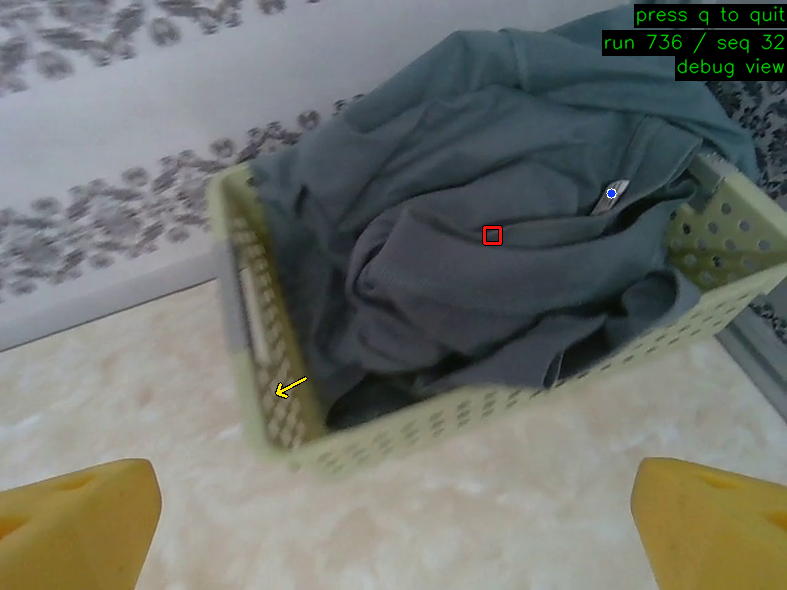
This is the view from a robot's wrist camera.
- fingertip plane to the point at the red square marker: 156 mm
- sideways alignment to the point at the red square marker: Right by 48 mm
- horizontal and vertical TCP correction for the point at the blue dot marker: Right by 126 mm and up by 7 mm
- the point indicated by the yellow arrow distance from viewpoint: 258 mm
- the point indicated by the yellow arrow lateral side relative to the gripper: Left
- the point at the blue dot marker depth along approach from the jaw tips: 207 mm
